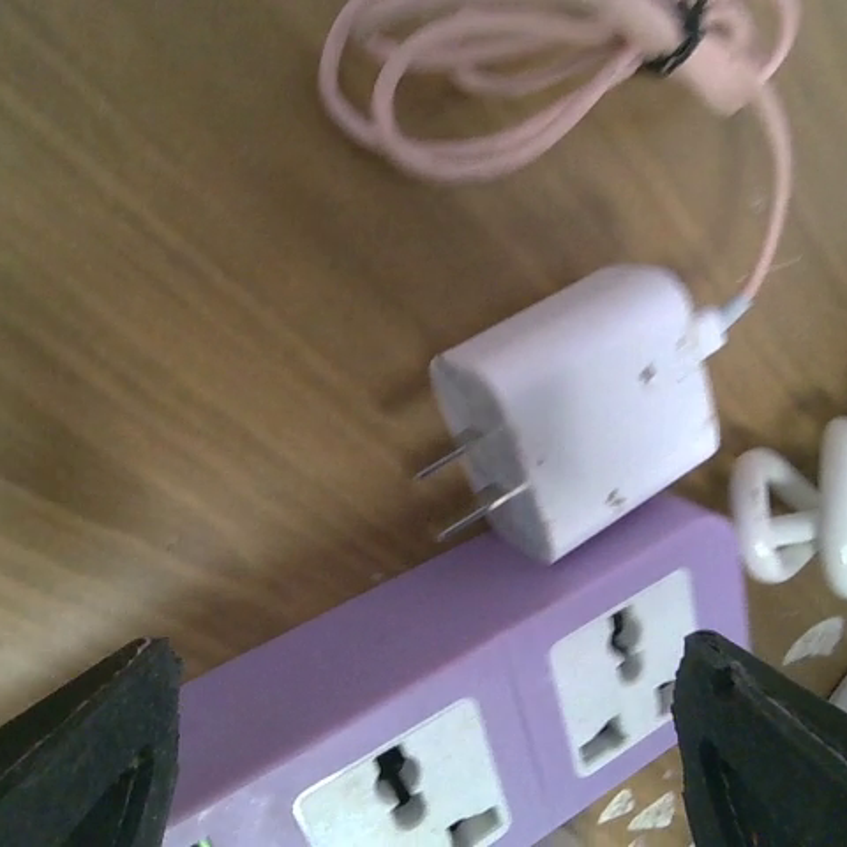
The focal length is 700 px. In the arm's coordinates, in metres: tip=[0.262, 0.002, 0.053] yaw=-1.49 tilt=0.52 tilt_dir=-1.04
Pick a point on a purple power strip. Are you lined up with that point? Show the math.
Purple power strip: pixel (464, 627)
Spot straight below the gripper: (320, 565)
Error right in the picture ≈ 0.019 m
Error up in the picture ≈ -0.007 m
Picture right, in the arm's axes = (cos(yaw), sin(yaw)) = (cos(-1.49), sin(-1.49)) = (0.081, -0.997)
Picture up, in the arm's axes = (-sin(yaw), cos(yaw)) = (0.997, 0.081)
Move = error right · picture right + error up · picture up = 0.019 · (0.081, -0.997) + (-0.007) · (0.997, 0.081) = (-0.005, -0.020) m
New position = tip + move = (0.262, 0.002) + (-0.005, -0.020) = (0.257, -0.018) m
Distance to move = √((-0.005)² + (-0.020)²) = 0.021 m
Lined up (within 0.02 m)? 0.021 ≥ 0.02, so no
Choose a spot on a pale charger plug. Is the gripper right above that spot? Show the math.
Pale charger plug: pixel (577, 404)
Spot straight below the gripper: (320, 565)
Error right in the picture ≈ 0.039 m
Error up in the picture ≈ 0.032 m
Picture right, in the arm's axes = (cos(yaw), sin(yaw)) = (cos(-1.49), sin(-1.49)) = (0.081, -0.997)
Picture up, in the arm's axes = (-sin(yaw), cos(yaw)) = (0.997, 0.081)
Move = error right · picture right + error up · picture up = 0.039 · (0.081, -0.997) + 0.032 · (0.997, 0.081) = (0.035, -0.036) m
New position = tip + move = (0.262, 0.002) + (0.035, -0.036) = (0.297, -0.034) m
Distance to move = √(0.035² + (-0.036)²) = 0.050 m
Lined up (within 0.02 m)? 0.050 ≥ 0.02, so no
